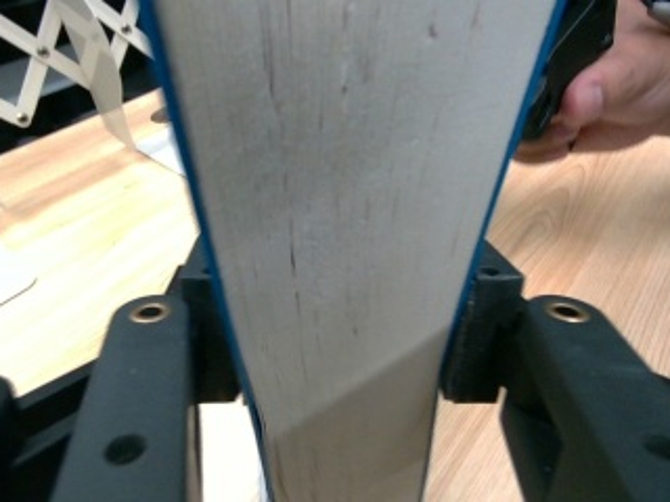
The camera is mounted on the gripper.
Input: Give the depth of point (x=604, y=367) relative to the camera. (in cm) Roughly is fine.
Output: Relative to the camera, point (x=604, y=367) sits at a depth of 6 cm.
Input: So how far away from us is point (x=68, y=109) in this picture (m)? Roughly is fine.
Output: Looking through the camera, point (x=68, y=109) is about 1.98 m away.
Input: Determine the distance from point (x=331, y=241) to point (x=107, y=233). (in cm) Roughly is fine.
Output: Between point (x=331, y=241) and point (x=107, y=233), the distance is 32 cm.
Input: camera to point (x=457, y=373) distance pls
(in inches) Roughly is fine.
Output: From the lens, point (x=457, y=373) is about 3 in away.
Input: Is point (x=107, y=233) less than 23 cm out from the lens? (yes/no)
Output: no
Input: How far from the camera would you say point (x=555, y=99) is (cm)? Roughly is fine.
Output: The depth of point (x=555, y=99) is 20 cm.
